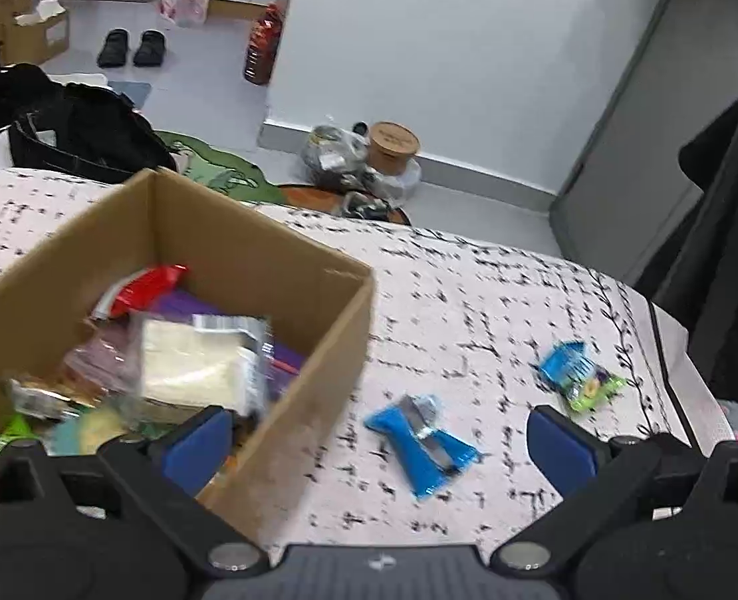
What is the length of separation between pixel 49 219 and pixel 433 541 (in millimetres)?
373

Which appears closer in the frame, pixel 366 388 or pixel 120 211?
pixel 120 211

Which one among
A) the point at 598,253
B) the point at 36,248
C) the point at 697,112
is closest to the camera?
the point at 36,248

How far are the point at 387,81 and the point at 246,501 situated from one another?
1260 mm

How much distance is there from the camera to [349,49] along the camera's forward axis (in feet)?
3.858

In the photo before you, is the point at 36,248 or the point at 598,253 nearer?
the point at 36,248

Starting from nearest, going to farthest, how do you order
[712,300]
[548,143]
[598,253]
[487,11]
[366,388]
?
[366,388], [712,300], [487,11], [598,253], [548,143]

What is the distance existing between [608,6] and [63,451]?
1425mm

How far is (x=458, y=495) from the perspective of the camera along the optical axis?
0.911 feet

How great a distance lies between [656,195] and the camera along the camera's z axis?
102.7 cm

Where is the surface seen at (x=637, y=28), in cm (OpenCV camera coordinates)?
(73.7, -74.6, 106.6)

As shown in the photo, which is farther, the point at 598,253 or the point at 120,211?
the point at 598,253

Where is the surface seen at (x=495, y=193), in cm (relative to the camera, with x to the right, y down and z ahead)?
(39.0, -32.9, 146.9)

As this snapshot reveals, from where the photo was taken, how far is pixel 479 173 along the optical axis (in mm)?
1420

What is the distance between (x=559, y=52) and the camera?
3.774ft

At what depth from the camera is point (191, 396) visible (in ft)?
0.717

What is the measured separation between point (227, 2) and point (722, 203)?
238.9 centimetres

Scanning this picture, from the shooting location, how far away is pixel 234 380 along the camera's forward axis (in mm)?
228

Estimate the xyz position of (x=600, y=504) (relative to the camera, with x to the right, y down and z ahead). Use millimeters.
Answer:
(37, 34, 69)

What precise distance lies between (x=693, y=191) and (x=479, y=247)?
785 millimetres

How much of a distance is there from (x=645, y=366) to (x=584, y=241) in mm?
1031

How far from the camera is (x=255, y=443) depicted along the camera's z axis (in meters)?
0.171

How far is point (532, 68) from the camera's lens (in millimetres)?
1192
